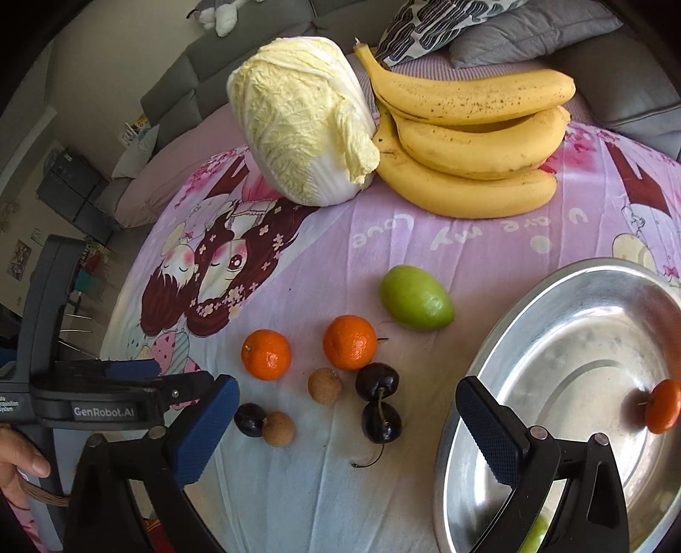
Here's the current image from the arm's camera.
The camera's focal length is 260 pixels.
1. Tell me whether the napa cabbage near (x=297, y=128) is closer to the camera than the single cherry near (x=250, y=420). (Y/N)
Y
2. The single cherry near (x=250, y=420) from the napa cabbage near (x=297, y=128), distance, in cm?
21.4 centimeters
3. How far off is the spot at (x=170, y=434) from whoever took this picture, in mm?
62 millimeters
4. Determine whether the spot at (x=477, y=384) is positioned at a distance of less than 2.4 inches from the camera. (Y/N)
N
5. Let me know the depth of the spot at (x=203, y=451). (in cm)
6.9 centimeters
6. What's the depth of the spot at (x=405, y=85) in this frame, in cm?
13.8 centimeters
